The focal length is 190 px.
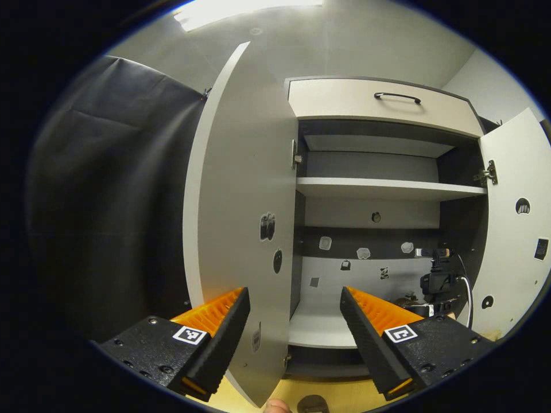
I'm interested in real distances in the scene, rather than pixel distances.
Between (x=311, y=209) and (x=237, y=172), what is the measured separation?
0.500m

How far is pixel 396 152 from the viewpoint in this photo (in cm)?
52.5

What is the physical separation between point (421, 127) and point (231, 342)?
1.797 feet

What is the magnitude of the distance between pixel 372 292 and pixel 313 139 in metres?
0.640

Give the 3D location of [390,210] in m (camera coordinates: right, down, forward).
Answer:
(0.386, 0.013, 0.532)

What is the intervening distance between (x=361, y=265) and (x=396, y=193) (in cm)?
30.8

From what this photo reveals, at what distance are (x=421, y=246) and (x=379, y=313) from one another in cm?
59.5

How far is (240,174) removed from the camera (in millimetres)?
167

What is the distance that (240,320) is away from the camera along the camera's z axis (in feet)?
0.367

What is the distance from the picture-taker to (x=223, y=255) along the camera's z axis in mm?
141

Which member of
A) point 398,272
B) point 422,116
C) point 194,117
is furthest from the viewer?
point 194,117

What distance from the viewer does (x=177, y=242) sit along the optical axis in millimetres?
633

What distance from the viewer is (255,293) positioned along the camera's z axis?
7.71 inches

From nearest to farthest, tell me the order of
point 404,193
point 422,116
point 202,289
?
1. point 202,289
2. point 422,116
3. point 404,193

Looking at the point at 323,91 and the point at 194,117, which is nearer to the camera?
the point at 323,91

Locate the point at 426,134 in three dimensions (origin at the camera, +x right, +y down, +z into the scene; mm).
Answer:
(397, -226, 331)

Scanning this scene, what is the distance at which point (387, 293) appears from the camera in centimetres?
50.5

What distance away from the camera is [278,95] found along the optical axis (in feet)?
0.824

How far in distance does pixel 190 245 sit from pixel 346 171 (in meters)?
0.622

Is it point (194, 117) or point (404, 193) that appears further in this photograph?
point (194, 117)

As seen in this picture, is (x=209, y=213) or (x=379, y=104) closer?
(x=209, y=213)

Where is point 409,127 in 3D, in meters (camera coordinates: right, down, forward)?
(0.325, -0.228, 0.326)

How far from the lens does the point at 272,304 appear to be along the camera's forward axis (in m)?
0.255
